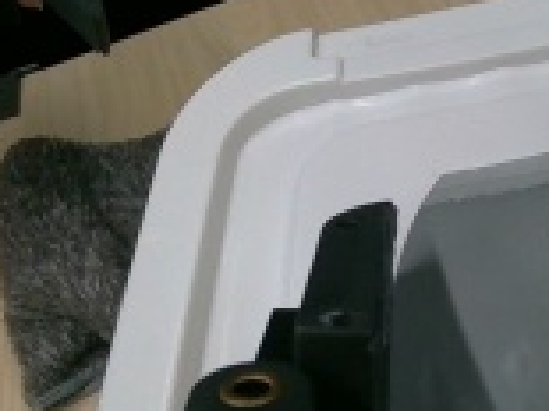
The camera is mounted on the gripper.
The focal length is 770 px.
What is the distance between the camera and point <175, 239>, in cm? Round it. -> 17 centimeters
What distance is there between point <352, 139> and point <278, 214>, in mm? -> 25 millimeters
